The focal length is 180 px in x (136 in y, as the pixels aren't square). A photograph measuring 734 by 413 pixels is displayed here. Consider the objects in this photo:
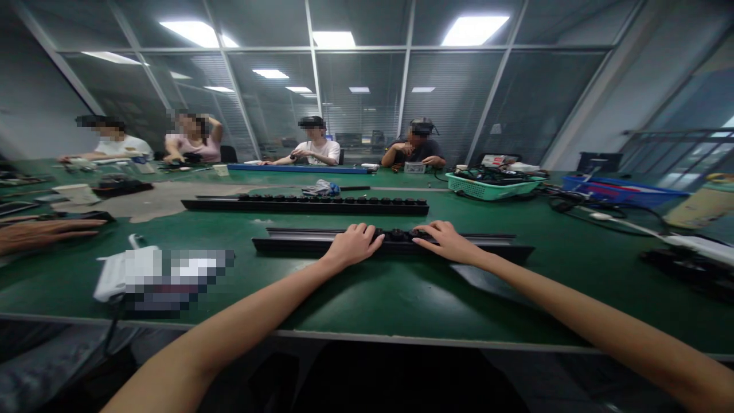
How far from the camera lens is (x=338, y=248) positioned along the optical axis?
0.340m

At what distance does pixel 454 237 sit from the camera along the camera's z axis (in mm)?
352

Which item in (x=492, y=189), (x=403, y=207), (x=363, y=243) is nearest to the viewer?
(x=363, y=243)

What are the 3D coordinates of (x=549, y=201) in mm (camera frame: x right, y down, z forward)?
(796, -65, 791)

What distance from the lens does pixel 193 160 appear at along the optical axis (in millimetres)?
1689

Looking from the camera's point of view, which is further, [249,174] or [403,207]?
[249,174]

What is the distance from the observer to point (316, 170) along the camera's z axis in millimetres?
1383

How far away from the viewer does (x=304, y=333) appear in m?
0.243

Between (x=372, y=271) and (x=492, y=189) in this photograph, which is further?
(x=492, y=189)

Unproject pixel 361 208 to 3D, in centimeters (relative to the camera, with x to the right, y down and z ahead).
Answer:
(-3.0, -2.1, 64.6)

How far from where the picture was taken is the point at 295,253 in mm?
419

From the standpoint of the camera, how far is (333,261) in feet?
1.059

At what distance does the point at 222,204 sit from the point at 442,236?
0.751 meters

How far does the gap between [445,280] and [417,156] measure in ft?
5.411

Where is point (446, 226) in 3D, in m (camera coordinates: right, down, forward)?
(0.167, 0.039, 0.391)

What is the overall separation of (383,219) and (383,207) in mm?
75

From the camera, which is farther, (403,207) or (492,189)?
(492,189)

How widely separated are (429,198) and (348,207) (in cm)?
39.4

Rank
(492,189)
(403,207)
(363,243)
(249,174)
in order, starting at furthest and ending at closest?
1. (249,174)
2. (492,189)
3. (403,207)
4. (363,243)

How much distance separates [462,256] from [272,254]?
402 millimetres

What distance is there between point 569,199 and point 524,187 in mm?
187

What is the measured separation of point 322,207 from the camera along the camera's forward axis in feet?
2.137

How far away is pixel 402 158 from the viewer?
1.608 meters
